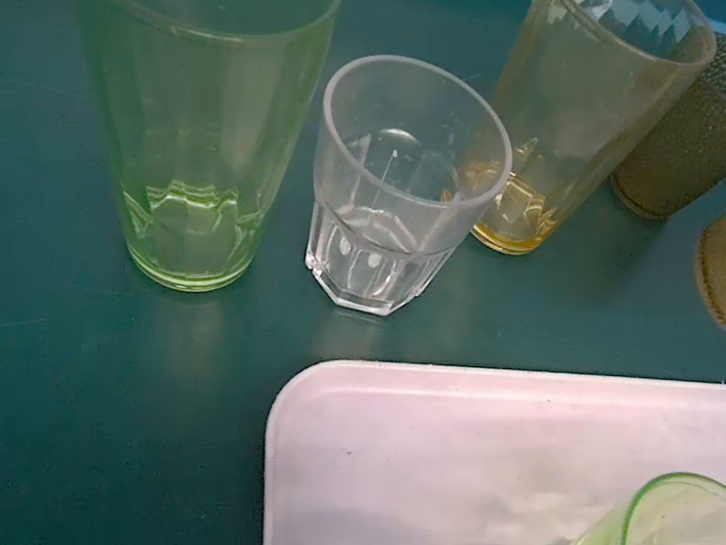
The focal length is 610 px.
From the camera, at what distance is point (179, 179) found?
218mm

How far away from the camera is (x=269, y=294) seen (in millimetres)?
290

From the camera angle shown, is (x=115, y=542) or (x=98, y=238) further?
(x=98, y=238)

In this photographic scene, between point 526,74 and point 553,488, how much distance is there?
0.18m

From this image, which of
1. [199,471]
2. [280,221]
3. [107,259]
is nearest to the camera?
[199,471]

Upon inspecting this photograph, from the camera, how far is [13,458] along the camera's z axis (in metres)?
0.23

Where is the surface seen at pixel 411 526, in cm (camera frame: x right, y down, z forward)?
(2.1, 9.6, 25.0)

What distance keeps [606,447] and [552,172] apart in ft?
0.42

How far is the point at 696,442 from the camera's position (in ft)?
1.01

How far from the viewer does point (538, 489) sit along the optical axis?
0.27 metres

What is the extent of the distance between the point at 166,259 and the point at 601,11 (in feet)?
0.74

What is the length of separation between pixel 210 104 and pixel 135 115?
27 millimetres

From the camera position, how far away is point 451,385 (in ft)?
0.93

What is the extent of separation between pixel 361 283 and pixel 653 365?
17.6cm

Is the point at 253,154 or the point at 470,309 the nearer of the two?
the point at 253,154

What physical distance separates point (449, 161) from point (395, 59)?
0.05 metres

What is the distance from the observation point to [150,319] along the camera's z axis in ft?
0.88

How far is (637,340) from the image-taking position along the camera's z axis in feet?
1.10

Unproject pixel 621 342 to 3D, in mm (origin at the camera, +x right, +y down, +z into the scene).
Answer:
(146, 37, 332)

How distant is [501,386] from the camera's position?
0.954 feet

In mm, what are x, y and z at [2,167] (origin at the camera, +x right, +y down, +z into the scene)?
(-159, -44, 287)

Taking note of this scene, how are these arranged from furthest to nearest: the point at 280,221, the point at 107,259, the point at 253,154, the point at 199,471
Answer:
the point at 280,221 → the point at 107,259 → the point at 199,471 → the point at 253,154

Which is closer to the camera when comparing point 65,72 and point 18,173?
point 18,173
